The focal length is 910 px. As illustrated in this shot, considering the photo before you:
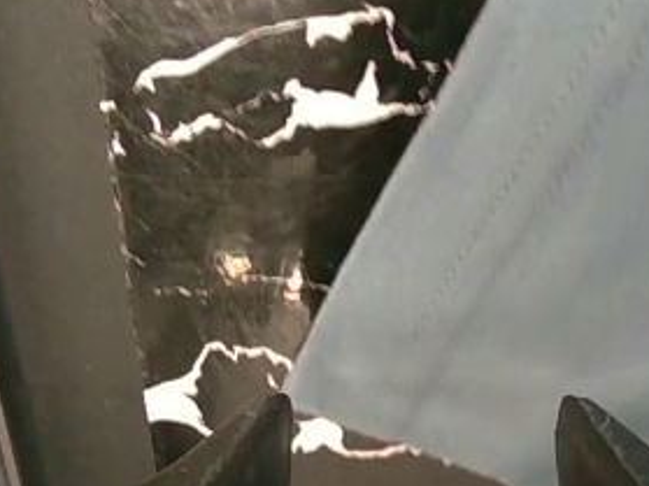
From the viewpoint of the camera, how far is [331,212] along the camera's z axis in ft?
0.52

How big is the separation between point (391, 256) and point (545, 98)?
3.8 cm

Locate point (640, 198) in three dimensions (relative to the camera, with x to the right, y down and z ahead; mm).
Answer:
(53, -7, 147)

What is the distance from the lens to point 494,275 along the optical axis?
157 millimetres

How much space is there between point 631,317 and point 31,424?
120mm

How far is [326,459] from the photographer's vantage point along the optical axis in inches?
7.06

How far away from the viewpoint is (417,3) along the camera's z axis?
142 millimetres

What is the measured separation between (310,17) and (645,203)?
6.2 cm

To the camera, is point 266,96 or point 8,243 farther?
point 8,243

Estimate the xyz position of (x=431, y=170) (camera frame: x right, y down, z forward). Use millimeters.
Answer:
(18, -12, 152)

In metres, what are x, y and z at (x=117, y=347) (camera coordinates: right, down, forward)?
(-0.039, 0.020, 0.177)

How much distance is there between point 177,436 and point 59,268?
4.0 cm

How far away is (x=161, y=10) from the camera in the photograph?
5.89 inches

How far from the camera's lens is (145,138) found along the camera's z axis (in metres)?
0.16

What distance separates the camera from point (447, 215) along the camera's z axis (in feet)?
0.51

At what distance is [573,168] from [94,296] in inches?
3.54

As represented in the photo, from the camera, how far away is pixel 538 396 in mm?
165

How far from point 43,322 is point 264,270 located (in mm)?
45

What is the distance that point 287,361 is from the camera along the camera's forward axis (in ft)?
0.56
